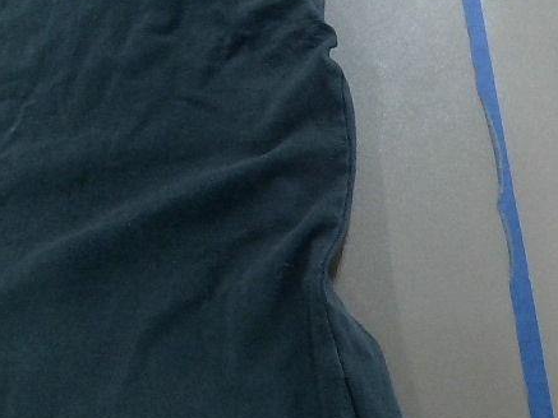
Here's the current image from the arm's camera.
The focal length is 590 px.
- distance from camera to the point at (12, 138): 32.7 centimeters.
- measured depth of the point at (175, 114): 32.0 centimeters.
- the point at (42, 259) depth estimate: 29.5 centimeters.
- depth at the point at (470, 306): 26.6 centimeters.
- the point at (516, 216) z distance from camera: 28.0 centimeters.
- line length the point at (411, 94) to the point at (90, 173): 17.3 centimeters.
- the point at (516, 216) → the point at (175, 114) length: 18.2 centimeters.
